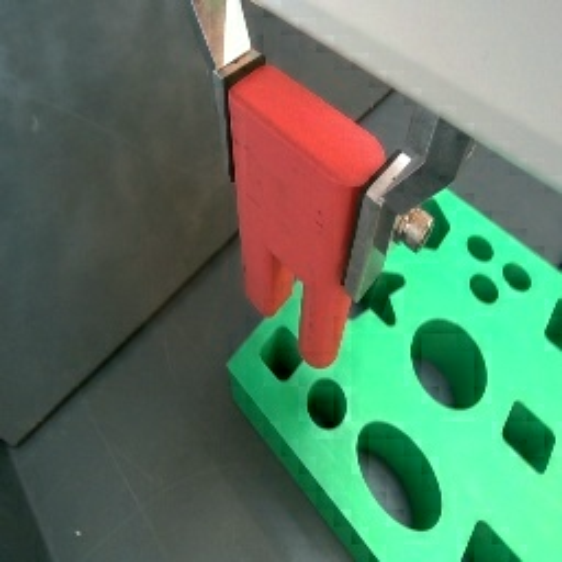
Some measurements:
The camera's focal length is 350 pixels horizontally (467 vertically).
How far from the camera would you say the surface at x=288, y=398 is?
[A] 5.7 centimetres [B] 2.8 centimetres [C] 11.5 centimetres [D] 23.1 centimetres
D
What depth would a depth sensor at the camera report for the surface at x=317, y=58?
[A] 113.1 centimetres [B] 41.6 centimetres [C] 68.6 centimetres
B
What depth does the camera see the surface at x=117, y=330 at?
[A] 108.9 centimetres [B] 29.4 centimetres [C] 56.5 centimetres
B
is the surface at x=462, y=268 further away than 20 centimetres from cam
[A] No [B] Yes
B
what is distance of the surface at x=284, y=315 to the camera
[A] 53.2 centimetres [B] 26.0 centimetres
B
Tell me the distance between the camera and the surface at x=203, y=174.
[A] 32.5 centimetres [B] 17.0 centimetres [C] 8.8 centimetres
A
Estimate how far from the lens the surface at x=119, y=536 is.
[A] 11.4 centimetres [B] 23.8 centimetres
B
